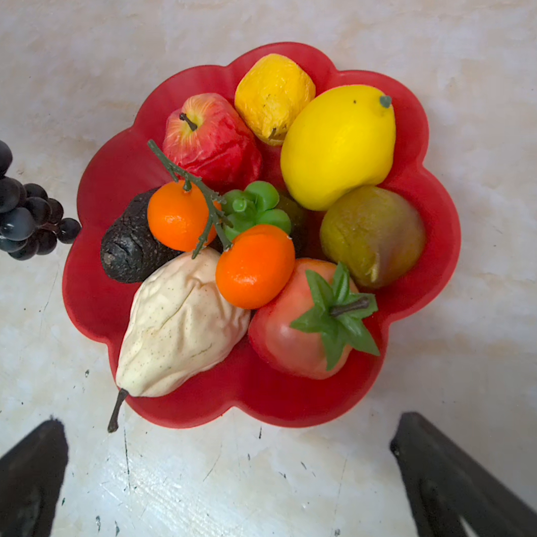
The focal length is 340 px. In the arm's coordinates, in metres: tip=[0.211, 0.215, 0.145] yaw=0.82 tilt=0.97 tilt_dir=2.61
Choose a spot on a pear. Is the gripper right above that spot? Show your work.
Pear: pixel (178, 329)
Spot straight below the gripper: (300, 433)
Gap right in the picture: about -0.051 m
Gap up in the picture: about 0.046 m
Picture right, in the arm's axes = (cos(yaw), sin(yaw)) = (cos(0.82), sin(0.82)) = (0.682, 0.731)
Picture up, in the arm's axes = (-sin(yaw), cos(yaw)) = (-0.731, 0.682)
Move = gap right * picture right + gap up * picture up = -0.051 * (0.682, 0.731) + 0.046 * (-0.731, 0.682) = (-0.068, -0.006) m
Goal = tip + move = (0.211, 0.215) + (-0.068, -0.006) = (0.143, 0.209) m
Distance to move = sqrt((-0.068)^2 + (-0.006)^2) = 0.068 m
Lined up (within 0.02 m)? 0.068 >= 0.02, so no
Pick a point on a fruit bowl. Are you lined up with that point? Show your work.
Fruit bowl: pixel (94, 187)
Spot straight below the gripper: (300, 433)
Gap right in the picture: about -0.142 m
Gap up in the picture: about 0.162 m
Picture right, in the arm's axes = (cos(yaw), sin(yaw)) = (cos(0.82), sin(0.82)) = (0.682, 0.731)
Picture up, in the arm's axes = (-sin(yaw), cos(yaw)) = (-0.731, 0.682)
Move = gap right * picture right + gap up * picture up = -0.142 * (0.682, 0.731) + 0.162 * (-0.731, 0.682) = (-0.215, 0.007) m
Goal = tip + move = (0.211, 0.215) + (-0.215, 0.007) = (-0.004, 0.222) m
Distance to move = sqrt((-0.215)^2 + 0.007^2) = 0.215 m
Lined up (within 0.02 m)? 0.215 >= 0.02, so no
